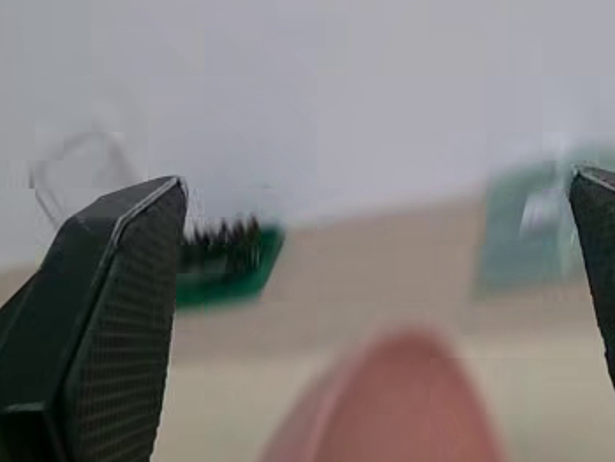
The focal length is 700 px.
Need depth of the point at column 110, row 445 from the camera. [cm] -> roughly 6.9 cm
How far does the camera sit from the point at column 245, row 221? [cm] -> roughly 69.4 cm
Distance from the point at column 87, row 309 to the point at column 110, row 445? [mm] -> roughly 14 mm
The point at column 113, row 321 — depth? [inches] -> roughly 2.8 in
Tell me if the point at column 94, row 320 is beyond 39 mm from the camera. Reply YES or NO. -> YES
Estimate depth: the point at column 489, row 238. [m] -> roughly 0.540 m
